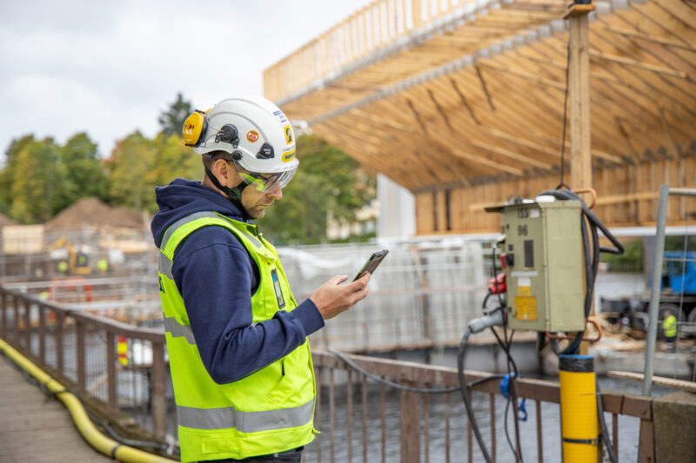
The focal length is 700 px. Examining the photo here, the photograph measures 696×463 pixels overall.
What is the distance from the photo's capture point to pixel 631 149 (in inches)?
760

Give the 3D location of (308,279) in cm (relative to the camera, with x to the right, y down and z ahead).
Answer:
(-137, 166, 2439)

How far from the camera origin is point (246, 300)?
1.99 m

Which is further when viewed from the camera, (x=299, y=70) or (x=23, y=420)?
(x=299, y=70)

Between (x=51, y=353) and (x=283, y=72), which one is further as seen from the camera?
(x=283, y=72)

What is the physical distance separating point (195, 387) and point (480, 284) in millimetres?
24079

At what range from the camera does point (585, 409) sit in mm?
3680

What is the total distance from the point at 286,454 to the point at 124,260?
46.6 meters

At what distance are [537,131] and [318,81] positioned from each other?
6.85 m

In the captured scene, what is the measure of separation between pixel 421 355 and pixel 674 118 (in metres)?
12.0

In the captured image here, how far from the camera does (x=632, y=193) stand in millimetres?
20016

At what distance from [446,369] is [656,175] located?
1687 centimetres

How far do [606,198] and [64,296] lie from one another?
20.6m

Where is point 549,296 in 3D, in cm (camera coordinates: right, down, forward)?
(115, 37, 402)

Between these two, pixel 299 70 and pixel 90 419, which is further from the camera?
pixel 299 70

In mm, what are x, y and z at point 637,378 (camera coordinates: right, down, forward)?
(1591, 809, 3875)

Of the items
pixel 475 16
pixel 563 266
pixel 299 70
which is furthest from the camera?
pixel 299 70

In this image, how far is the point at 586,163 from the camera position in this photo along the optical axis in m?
6.93

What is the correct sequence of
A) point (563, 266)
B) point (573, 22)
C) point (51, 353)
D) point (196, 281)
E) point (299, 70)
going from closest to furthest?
point (196, 281)
point (563, 266)
point (573, 22)
point (51, 353)
point (299, 70)

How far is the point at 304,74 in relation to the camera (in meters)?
22.9

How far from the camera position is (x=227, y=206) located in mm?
2193

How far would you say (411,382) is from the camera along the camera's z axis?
422 cm

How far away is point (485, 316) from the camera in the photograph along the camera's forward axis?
4.58 metres
